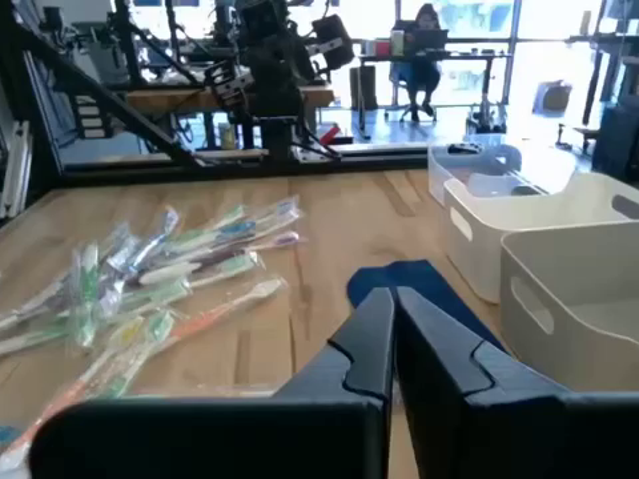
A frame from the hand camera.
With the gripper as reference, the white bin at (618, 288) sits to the right.
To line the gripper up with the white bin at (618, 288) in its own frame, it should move 226 mm to the right and 128 mm down.
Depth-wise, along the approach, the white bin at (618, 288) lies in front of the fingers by 259 mm.
